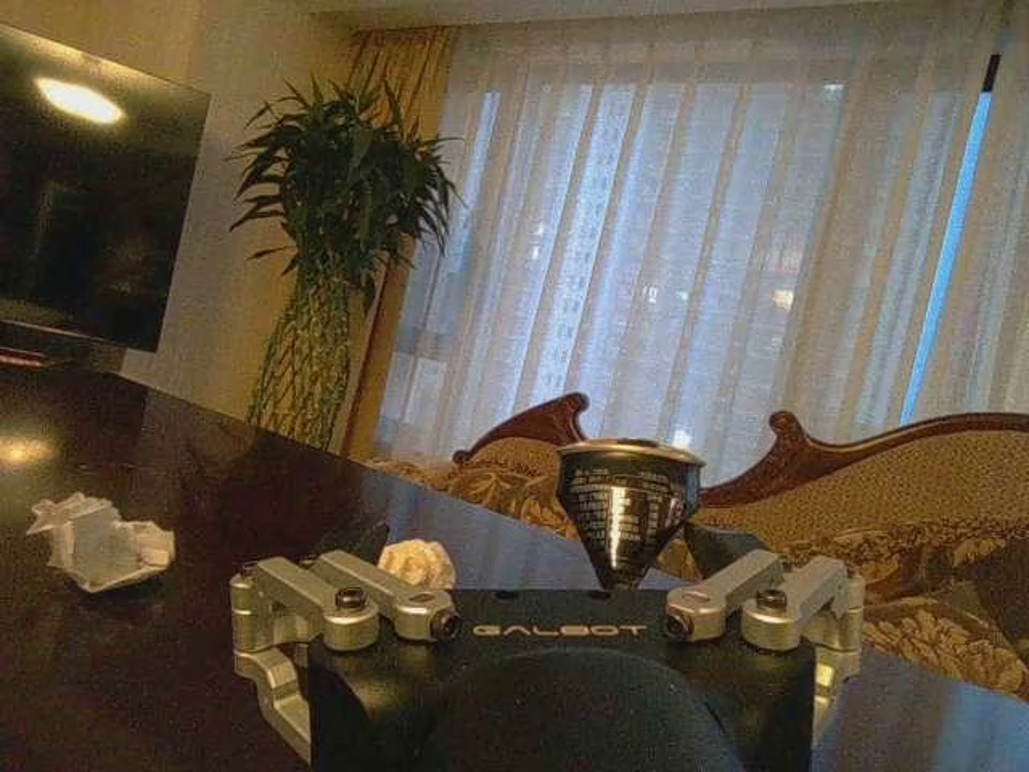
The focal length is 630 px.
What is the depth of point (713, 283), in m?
2.277
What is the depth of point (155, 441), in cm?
49.6
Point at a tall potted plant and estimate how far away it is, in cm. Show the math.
Location: (356, 185)
Edges: (337, 417), (345, 89)
Size in the image = sqrt((345 - 337)^2 + (417 - 89)^2) = 328 px
Physical size ≈ 106.5 cm
Distance = focal length * physical size / size in the image = 630 * 106.5 / 328 = 204.6 cm
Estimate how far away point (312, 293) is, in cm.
209.3
